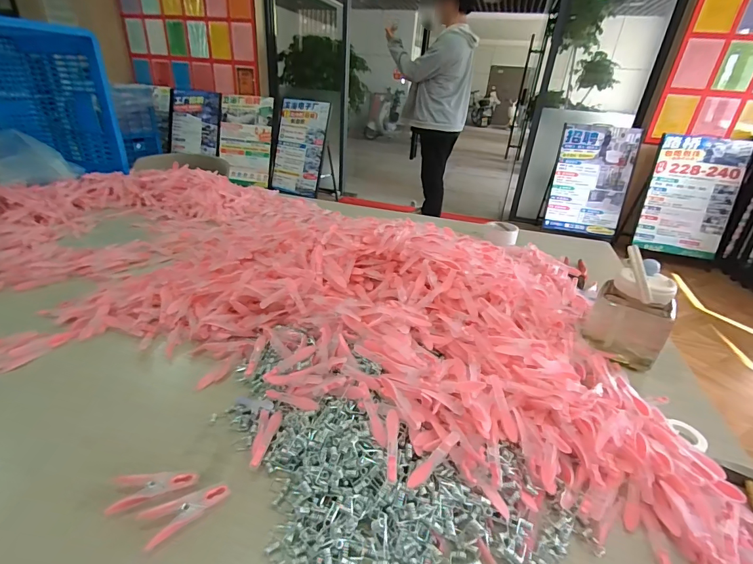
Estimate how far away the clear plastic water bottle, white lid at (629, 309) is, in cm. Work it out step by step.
Edges: (660, 265), (605, 356)
True size ≈ 17.2 cm
Apparent size = √((660 - 605)² + (356 - 265)²) = 106 px
Focal length ≈ 370 px
Distance from the camera = focal length × true size / apparent size = 370 × 17.2 / 106 = 60.0 cm
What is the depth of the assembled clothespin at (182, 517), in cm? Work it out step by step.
Edges: (144, 547), (229, 490)
True size ≈ 10.0 cm
Apparent size = √((229 - 144)² + (547 - 490)²) = 102 px
Distance from the camera = focal length × true size / apparent size = 370 × 10.0 / 102 = 36.3 cm
